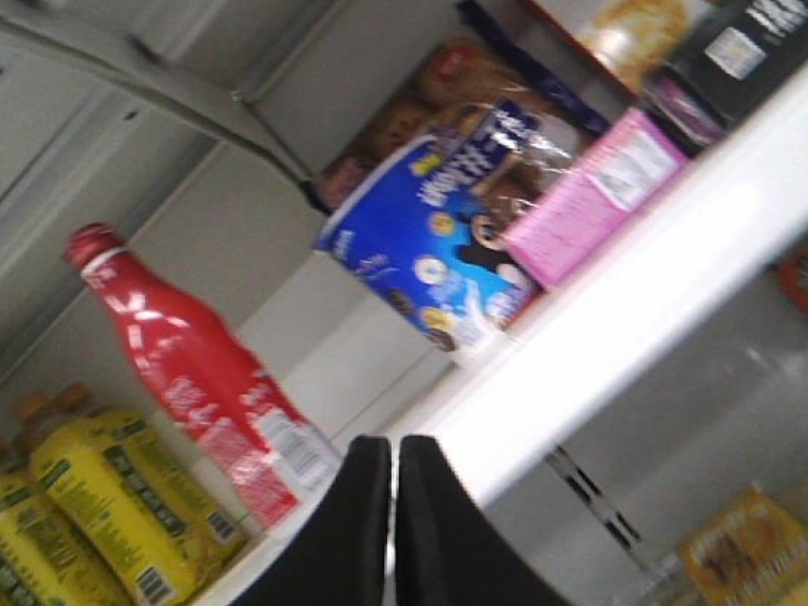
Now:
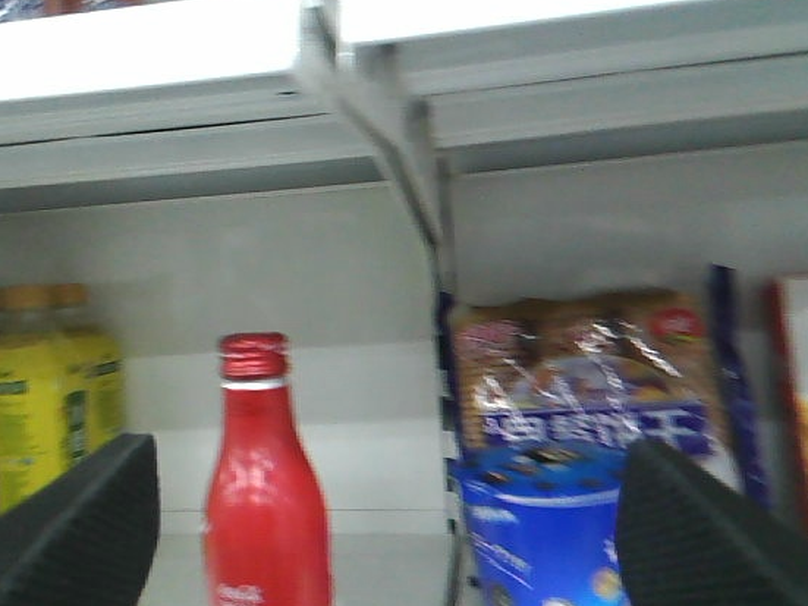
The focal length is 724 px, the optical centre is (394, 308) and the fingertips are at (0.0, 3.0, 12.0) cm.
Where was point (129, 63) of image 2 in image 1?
out of view
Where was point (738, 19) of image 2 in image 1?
out of view
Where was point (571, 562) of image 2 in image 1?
[409, 227]
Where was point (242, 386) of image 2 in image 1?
[91, 268]
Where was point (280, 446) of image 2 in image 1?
[143, 285]
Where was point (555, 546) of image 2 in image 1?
[390, 225]
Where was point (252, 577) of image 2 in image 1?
[176, 371]
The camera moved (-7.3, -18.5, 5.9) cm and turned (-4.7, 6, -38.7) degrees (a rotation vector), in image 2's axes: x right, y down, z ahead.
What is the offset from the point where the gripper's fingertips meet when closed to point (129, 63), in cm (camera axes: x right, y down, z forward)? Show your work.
In image 1: out of view, so can't triangulate
Depth: about 24.4 cm
Right of the camera = (x - centre x) * depth / focal length = (129 - 394) * 24.4 / 724 = -8.9 cm
Down from the camera = (y - centre y) * depth / focal length = (63 - 308) * 24.4 / 724 = -8.3 cm
From the fingertips = (right, down, depth) - fingertips = (-8.9, -8.3, 24.4) - (0.0, 3.0, 12.0) = (-8.9, -11.3, 12.4) cm
Between the fingers? no
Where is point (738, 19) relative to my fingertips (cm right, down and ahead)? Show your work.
In image 1: out of view, so can't triangulate
Depth: about 24.8 cm
Right of the camera = (x - centre x) * depth / focal length = (738 - 394) * 24.8 / 724 = 11.8 cm
Down from the camera = (y - centre y) * depth / focal length = (19 - 308) * 24.8 / 724 = -9.9 cm
From the fingertips = (right, down, depth) - fingertips = (11.8, -9.9, 24.8) - (0.0, 3.0, 12.0) = (11.8, -12.9, 12.8) cm
Between the fingers? no
